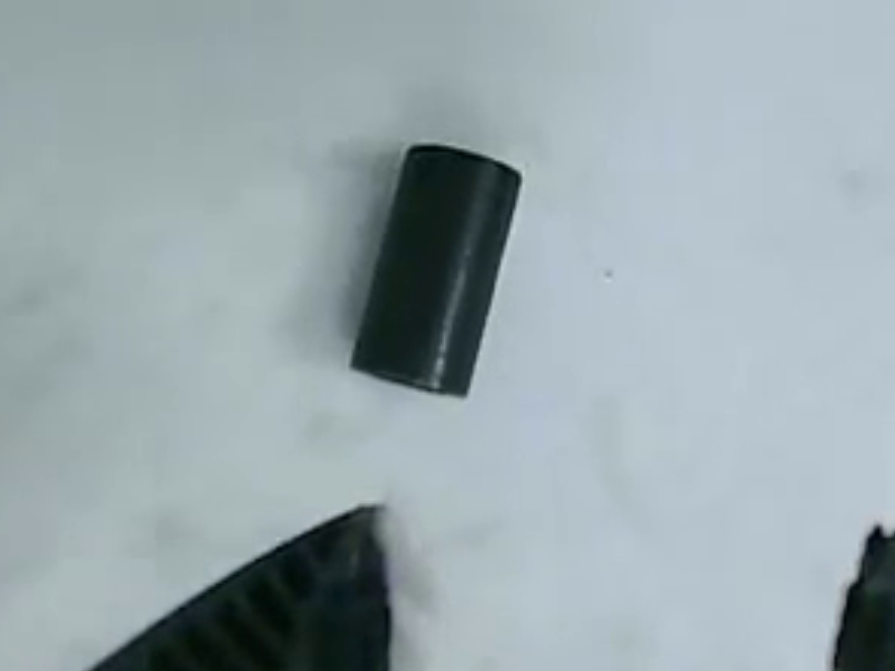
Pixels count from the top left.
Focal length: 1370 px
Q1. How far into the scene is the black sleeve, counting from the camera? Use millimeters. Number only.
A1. 187

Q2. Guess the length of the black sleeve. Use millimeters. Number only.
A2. 33

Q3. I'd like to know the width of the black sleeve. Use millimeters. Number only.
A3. 17

